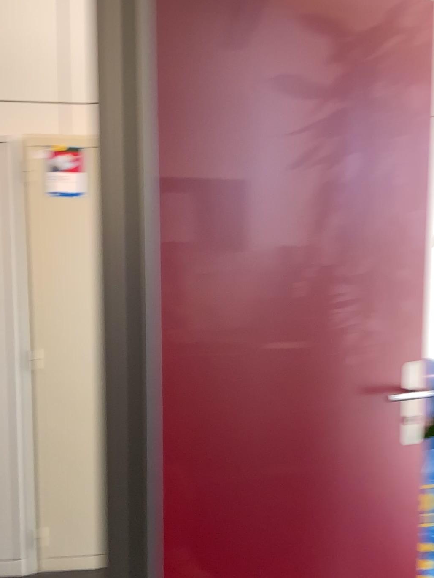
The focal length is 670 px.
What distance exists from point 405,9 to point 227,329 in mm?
950

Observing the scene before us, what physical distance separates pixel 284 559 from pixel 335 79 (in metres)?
1.19

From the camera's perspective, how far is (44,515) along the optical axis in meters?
2.97

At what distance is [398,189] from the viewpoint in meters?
1.77

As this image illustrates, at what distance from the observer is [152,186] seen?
130 cm

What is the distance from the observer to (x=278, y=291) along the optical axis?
1.60 meters

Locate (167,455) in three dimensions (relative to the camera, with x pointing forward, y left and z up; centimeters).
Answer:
(148, 11, -37)

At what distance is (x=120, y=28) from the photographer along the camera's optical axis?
4.10 ft

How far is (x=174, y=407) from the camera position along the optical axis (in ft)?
4.86

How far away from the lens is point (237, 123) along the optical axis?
1.52 m

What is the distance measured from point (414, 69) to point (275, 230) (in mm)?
611

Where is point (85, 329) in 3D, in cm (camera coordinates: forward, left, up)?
(297, 57, -18)

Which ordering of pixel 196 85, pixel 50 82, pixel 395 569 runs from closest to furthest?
1. pixel 196 85
2. pixel 395 569
3. pixel 50 82

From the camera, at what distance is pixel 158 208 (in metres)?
1.43

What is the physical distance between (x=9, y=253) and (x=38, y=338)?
0.38 metres

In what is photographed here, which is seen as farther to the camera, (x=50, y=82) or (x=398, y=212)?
(x=50, y=82)

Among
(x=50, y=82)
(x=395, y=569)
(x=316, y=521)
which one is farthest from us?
(x=50, y=82)

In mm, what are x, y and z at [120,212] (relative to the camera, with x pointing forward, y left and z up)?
(1253, 177, 141)

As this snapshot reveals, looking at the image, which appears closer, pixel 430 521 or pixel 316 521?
pixel 316 521

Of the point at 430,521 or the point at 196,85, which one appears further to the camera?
the point at 430,521

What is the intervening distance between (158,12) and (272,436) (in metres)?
0.97

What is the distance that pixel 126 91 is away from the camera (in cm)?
126

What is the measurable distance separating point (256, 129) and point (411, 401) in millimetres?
854
